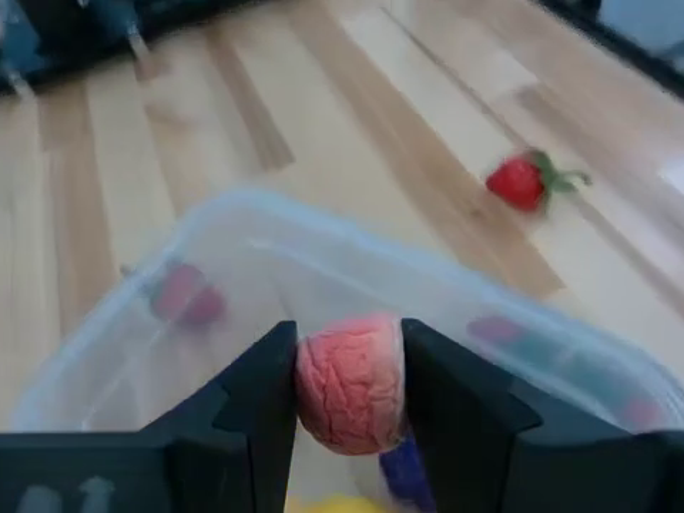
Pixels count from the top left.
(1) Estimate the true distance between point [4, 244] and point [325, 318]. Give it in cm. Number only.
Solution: 22.7
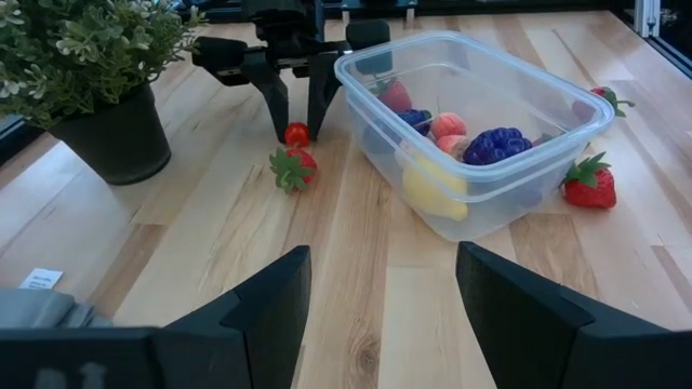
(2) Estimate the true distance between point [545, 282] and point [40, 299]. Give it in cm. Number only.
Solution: 27.5
